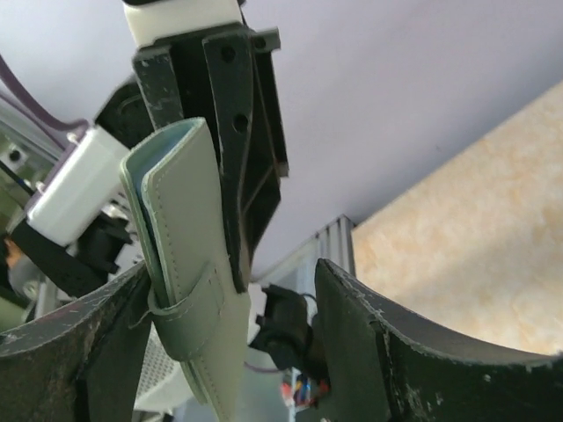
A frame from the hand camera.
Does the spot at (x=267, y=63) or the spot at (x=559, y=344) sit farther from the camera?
The spot at (x=559, y=344) is the farther one.

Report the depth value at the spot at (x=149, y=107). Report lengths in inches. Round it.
It's about 8 inches away.

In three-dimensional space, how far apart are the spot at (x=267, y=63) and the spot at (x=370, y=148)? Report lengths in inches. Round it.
About 20 inches, straight-line.

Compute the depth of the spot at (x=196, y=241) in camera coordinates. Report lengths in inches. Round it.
5 inches from the camera.

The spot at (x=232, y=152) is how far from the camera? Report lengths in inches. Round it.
Roughly 7 inches from the viewpoint.

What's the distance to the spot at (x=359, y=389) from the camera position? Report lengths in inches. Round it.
4 inches or so.

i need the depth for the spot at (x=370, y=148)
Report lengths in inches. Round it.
Depth: 27 inches.

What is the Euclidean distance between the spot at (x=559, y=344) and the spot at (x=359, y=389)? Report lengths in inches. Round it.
Looks like 14 inches.

